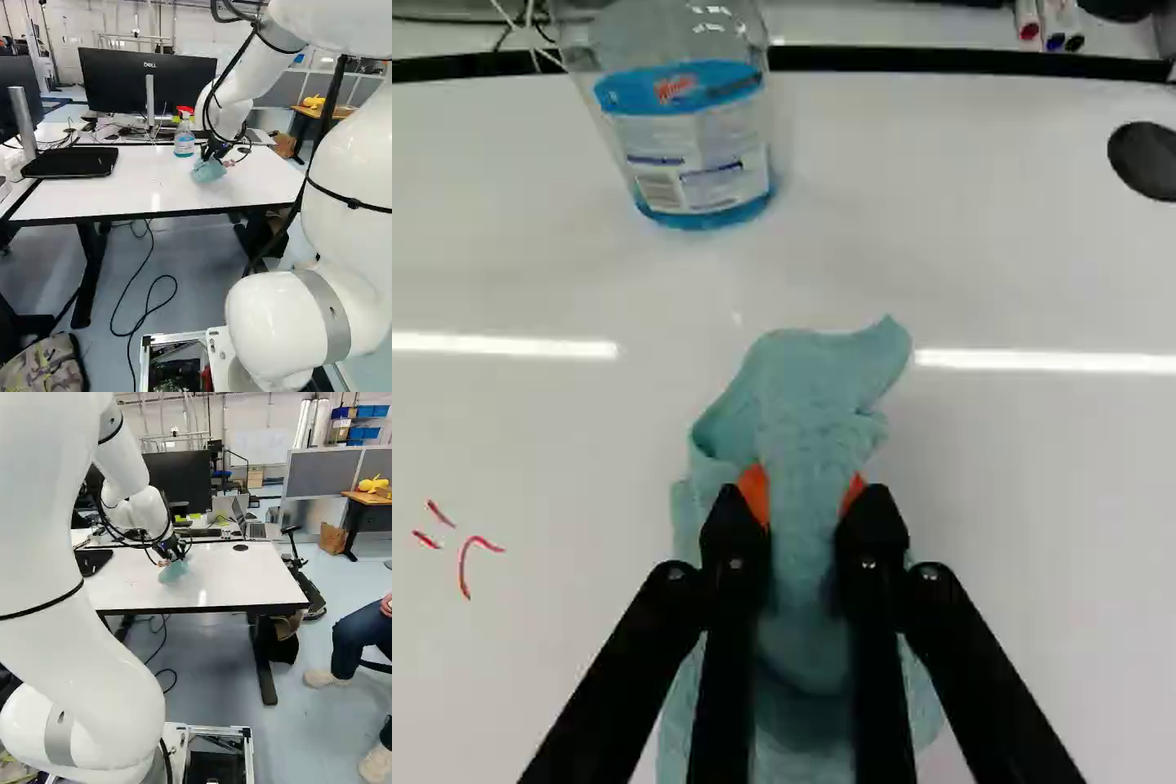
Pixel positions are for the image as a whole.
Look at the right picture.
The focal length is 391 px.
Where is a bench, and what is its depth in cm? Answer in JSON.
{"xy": [1044, 539], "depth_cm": 25.3}
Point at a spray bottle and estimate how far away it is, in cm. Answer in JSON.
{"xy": [690, 139], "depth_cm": 23.5}
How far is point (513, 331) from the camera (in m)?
0.286
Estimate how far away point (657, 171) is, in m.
0.255
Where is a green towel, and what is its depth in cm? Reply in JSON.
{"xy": [807, 394], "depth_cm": 13.8}
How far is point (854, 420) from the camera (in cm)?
13.5
